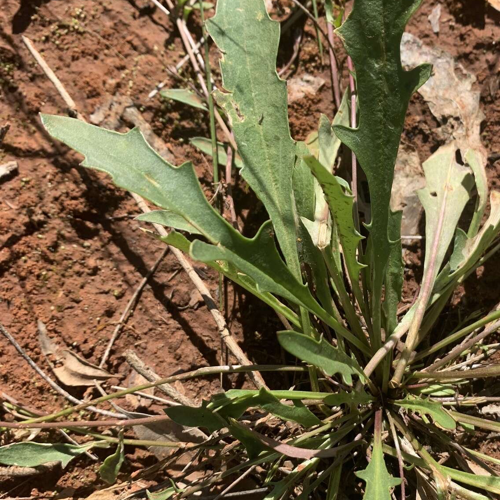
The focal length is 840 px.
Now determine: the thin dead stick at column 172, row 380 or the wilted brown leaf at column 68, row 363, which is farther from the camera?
wilted brown leaf
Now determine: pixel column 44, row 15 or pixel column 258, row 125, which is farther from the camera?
pixel column 44, row 15
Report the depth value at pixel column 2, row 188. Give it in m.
0.367
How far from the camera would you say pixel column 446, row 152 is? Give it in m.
0.368
